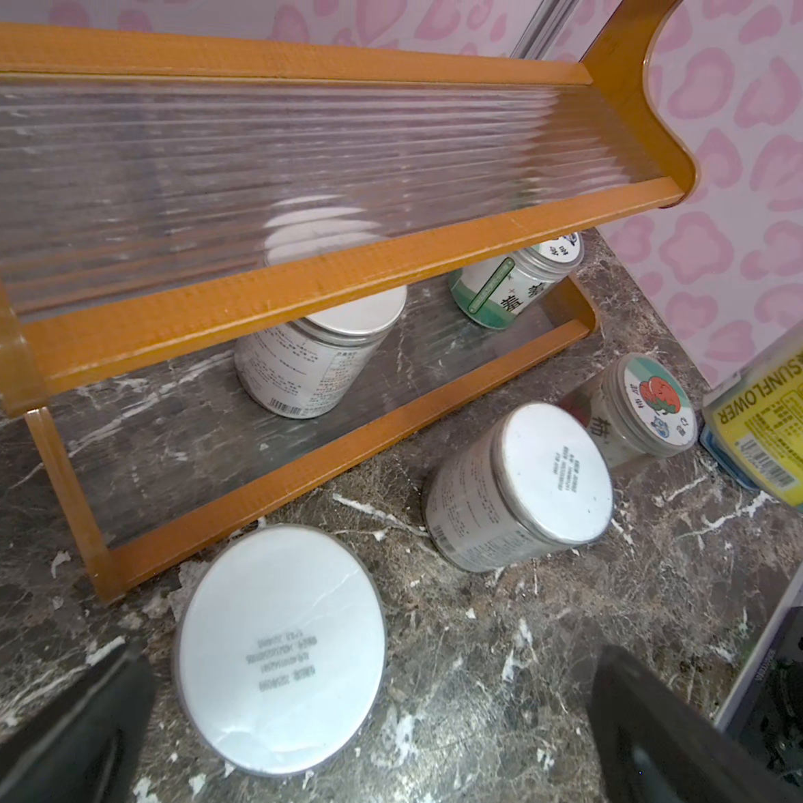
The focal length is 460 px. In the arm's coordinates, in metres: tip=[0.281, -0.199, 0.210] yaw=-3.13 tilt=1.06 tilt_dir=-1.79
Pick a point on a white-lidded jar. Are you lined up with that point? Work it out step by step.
White-lidded jar: pixel (280, 639)
Where the gripper would land, going straight down: (272, 686)
Error right in the image ≈ 0.002 m
Error up in the image ≈ 0.016 m
Image right, in the arm's axes = (cos(yaw), sin(yaw)) = (cos(-3.13), sin(-3.13)) = (-1.000, -0.012)
Image up, in the arm's axes = (-sin(yaw), cos(yaw)) = (0.012, -1.000)
Move = error right × image right + error up × image up = 0.002 × (-1.000, -0.012) + 0.016 × (0.012, -1.000) = (-0.002, -0.016) m
New position = tip + move = (0.281, -0.199) + (-0.002, -0.016) = (0.279, -0.215) m
Distance to move = √((-0.002)² + (-0.016)²) = 0.016 m
Lined up (within 0.02 m)? 0.016 < 0.02, so yes
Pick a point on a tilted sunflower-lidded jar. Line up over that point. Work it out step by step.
Tilted sunflower-lidded jar: pixel (791, 425)
Where the gripper would land, going straight down: (272, 686)
Error right in the image ≈ 0.247 m
Error up in the image ≈ 0.111 m
Image right, in the arm's axes = (cos(yaw), sin(yaw)) = (cos(-3.13), sin(-3.13)) = (-1.000, -0.012)
Image up, in the arm's axes = (-sin(yaw), cos(yaw)) = (0.012, -1.000)
Move = error right × image right + error up × image up = 0.247 × (-1.000, -0.012) + 0.111 × (0.012, -1.000) = (-0.246, -0.114) m
New position = tip + move = (0.281, -0.199) + (-0.246, -0.114) = (0.035, -0.313) m
Distance to move = √((-0.246)² + (-0.114)²) = 0.271 m
Lined up before the move (within 0.02 m)? 0.271 ≥ 0.02, so no
